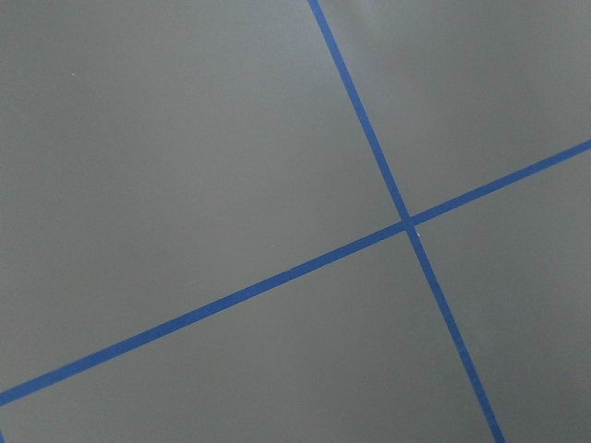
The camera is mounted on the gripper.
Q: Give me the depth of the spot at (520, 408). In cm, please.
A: Estimated at 44.8 cm.
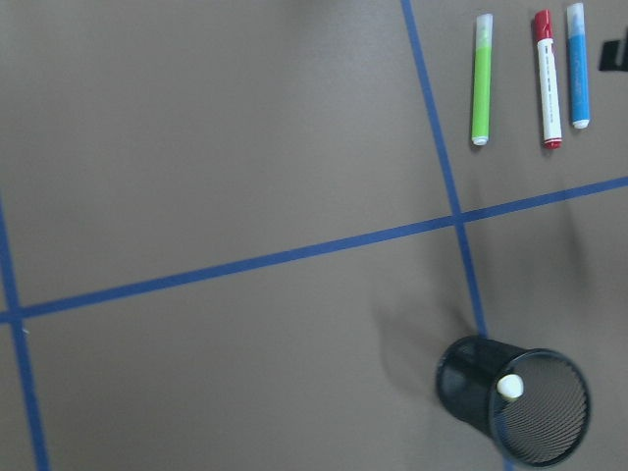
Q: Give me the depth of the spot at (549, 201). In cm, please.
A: Estimated at 47.0 cm.
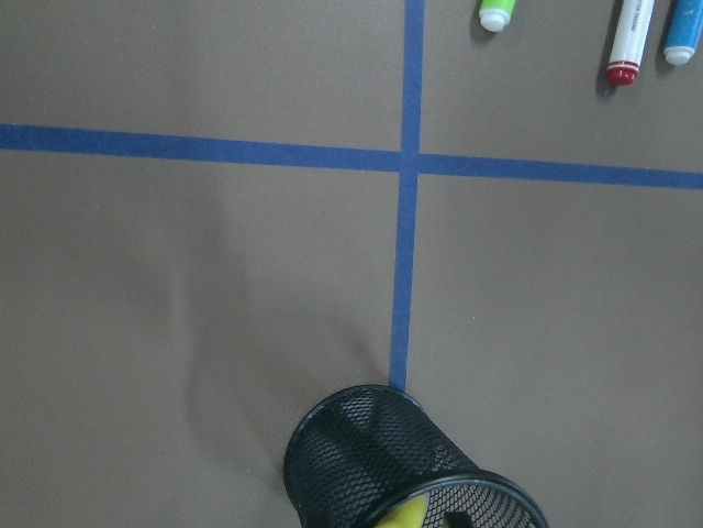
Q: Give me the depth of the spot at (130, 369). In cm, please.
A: Estimated at 22.9 cm.
